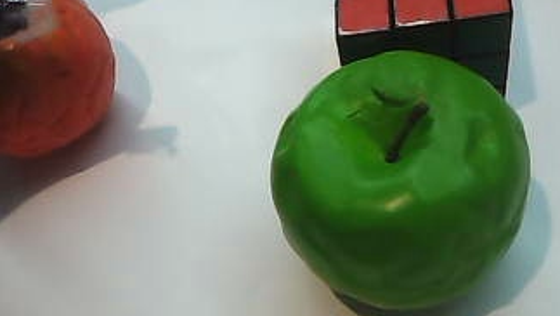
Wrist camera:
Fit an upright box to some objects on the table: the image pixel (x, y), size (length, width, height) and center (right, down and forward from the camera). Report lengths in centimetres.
- green apple: [401, 179]; [7.1, 7.0, 7.0]; [3.9, 1.7, 25.8] cm

